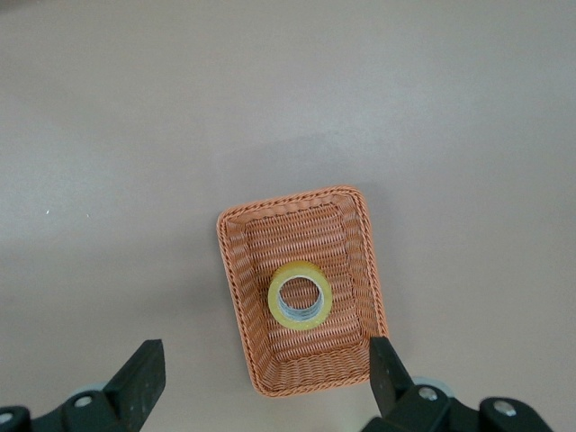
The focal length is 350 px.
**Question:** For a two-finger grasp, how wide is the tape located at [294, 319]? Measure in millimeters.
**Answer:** 106 mm

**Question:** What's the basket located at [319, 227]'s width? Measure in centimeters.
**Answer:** 24.5 cm

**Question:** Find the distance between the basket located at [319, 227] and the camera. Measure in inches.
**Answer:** 24.4 in

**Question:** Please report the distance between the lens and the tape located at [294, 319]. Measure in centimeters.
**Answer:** 60.8 cm

